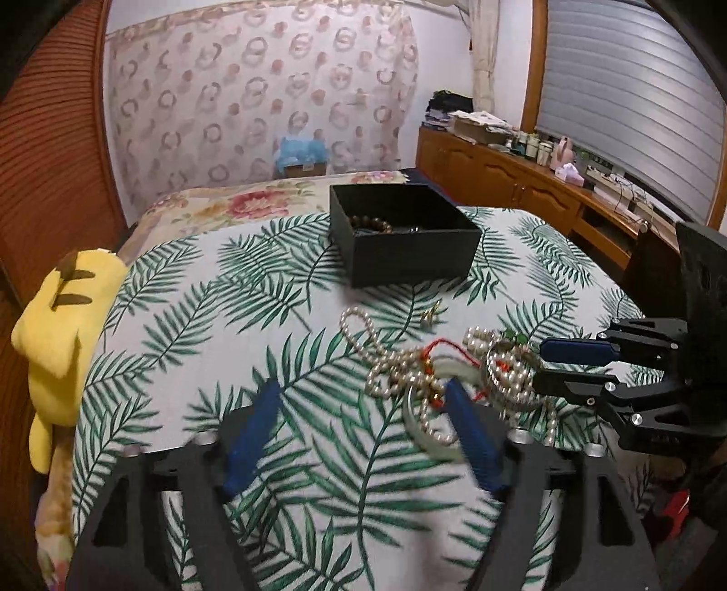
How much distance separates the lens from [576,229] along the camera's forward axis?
1.026 meters

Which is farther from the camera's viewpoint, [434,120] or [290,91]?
[434,120]

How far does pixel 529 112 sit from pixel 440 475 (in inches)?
87.49

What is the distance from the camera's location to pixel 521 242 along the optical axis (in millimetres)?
360

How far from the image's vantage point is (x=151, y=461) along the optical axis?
60 mm

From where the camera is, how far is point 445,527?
0.383 ft

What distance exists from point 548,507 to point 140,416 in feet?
0.938

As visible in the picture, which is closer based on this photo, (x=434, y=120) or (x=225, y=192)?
(x=225, y=192)

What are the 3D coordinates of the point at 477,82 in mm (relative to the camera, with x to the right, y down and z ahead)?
(872, -1732, 1473)

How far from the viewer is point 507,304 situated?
0.841 ft

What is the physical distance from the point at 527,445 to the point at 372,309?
0.182 m

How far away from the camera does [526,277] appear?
296 mm

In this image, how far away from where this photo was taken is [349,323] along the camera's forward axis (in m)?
0.226

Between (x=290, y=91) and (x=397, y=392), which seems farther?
(x=290, y=91)

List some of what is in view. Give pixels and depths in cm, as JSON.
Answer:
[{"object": "palm-leaf-patterned bench", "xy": [218, 328], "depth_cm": 21.2}, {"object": "black square cardboard box", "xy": [405, 237], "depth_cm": 22.7}]

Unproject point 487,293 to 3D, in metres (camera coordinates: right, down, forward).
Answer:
(0.127, -0.017, 0.266)

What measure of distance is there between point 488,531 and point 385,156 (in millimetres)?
2335

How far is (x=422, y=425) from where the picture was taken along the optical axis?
6.44 inches
